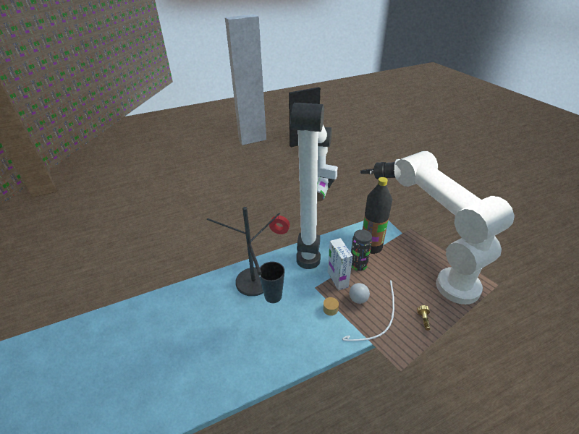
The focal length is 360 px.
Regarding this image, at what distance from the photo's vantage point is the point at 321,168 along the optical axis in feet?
4.447

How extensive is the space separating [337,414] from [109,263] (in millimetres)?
1919

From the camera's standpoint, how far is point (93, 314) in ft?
3.852

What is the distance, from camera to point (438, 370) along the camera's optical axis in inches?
77.77

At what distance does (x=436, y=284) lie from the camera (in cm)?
123.6

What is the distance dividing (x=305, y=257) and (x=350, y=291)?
0.718ft

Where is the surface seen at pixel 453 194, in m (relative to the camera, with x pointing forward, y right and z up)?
(1.123, 0.518, 0.070)

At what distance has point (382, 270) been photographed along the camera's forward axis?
1304mm

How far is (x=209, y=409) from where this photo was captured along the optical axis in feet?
3.063

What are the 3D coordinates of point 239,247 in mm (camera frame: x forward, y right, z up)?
(2767, -386, -240)

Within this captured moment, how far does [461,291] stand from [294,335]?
22.48 inches

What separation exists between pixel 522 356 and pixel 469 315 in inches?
13.37

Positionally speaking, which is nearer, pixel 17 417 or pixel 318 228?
pixel 17 417

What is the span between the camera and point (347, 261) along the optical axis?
1.152m

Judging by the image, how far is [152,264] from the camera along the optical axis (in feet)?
8.674

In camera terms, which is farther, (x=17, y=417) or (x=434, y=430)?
(x=434, y=430)
